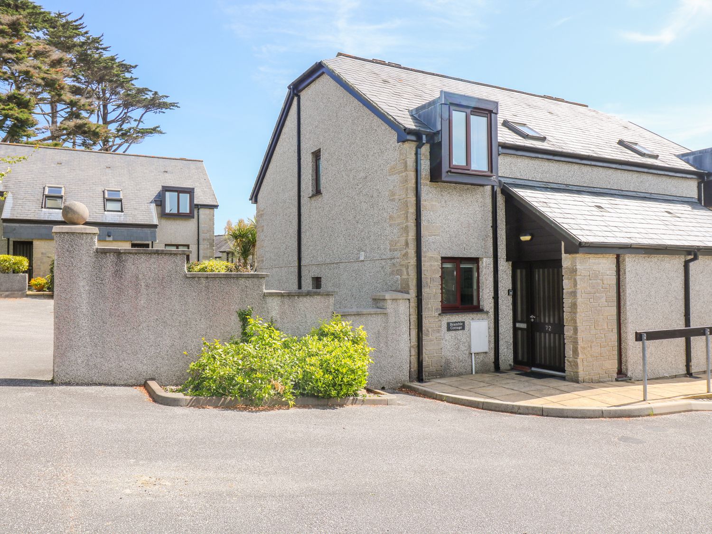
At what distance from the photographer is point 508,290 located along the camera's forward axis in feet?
34.8

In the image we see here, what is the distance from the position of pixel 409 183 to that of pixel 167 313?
4.92 m

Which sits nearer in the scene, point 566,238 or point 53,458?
point 53,458

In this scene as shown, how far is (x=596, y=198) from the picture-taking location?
37.0 ft

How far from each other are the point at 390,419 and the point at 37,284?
21.9 m

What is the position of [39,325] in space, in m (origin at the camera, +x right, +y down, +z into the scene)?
(-8.55, 1.57, 13.61)

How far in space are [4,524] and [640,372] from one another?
10.2 metres

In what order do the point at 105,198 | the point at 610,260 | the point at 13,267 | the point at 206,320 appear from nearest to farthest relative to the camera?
the point at 206,320 → the point at 610,260 → the point at 13,267 → the point at 105,198

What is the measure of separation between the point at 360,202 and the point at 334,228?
49.9 inches

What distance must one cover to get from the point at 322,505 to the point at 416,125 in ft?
25.1

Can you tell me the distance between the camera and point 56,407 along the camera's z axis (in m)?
6.21

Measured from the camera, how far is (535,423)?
6.96 meters

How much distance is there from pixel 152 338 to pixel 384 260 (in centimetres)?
464

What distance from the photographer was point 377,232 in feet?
34.5

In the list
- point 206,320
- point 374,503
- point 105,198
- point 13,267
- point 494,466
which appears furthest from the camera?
point 105,198

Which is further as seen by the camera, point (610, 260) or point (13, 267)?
point (13, 267)

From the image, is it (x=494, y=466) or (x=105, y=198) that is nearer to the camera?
(x=494, y=466)

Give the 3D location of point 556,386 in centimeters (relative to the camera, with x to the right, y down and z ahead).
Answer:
(354, 211, 892)

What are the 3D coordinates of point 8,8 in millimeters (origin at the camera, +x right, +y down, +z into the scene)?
(-21555, -16008, 31281)

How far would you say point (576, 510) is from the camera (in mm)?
4055

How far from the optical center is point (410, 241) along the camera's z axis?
9.57 metres

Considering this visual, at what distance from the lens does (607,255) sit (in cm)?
951

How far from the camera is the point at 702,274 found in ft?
35.7
